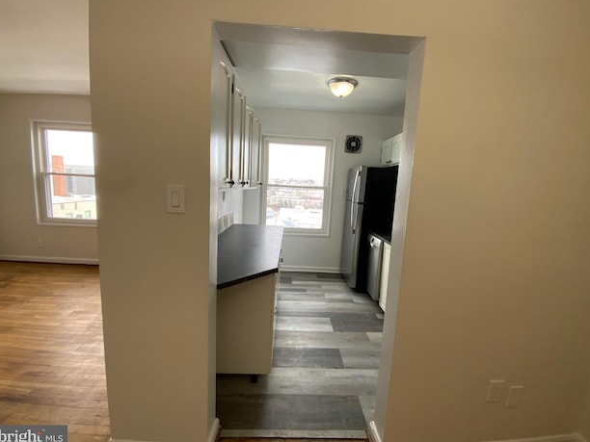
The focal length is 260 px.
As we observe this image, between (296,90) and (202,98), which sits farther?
(296,90)

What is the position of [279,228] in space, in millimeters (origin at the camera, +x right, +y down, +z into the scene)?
(-197, 94, 3345)

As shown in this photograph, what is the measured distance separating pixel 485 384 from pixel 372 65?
6.52 feet

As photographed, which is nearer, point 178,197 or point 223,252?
point 178,197

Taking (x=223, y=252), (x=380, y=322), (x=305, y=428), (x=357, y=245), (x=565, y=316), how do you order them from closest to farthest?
1. (x=565, y=316)
2. (x=305, y=428)
3. (x=223, y=252)
4. (x=380, y=322)
5. (x=357, y=245)

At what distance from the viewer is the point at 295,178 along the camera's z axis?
4158 millimetres

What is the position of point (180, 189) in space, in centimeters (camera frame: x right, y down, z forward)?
(-50, -14, 116)

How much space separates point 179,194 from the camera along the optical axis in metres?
1.17

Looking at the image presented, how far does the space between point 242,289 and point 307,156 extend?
2825mm

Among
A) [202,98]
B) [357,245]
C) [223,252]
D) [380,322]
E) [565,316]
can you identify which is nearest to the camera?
[202,98]

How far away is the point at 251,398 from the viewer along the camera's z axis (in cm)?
178

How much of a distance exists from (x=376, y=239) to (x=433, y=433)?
1956 mm

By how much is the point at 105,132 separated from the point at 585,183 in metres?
2.20

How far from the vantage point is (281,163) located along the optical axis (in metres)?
4.10

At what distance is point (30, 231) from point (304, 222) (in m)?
4.21

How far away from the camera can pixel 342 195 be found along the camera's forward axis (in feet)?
13.6

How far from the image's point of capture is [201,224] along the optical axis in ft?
3.90

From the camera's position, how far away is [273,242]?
2582 millimetres

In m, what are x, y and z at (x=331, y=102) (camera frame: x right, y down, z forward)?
(0.49, -1.58, 3.47)

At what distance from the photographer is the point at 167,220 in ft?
3.90

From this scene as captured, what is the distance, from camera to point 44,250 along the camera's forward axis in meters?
4.17

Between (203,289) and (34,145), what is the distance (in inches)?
180

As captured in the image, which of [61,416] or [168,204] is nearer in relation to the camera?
[168,204]
